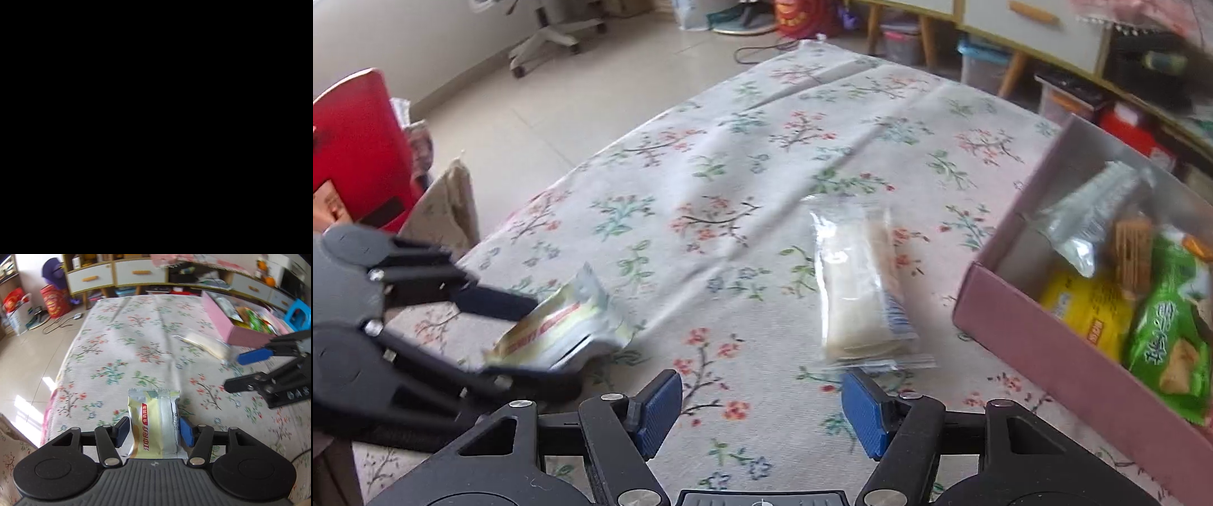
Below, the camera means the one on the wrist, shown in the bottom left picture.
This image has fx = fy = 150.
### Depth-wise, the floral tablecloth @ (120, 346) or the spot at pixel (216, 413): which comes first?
the spot at pixel (216, 413)

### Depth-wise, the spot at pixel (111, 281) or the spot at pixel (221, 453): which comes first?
the spot at pixel (221, 453)

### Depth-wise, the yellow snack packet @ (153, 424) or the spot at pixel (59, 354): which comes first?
the yellow snack packet @ (153, 424)

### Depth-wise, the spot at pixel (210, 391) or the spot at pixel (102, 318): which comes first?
the spot at pixel (210, 391)

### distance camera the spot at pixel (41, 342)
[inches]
32.4 inches

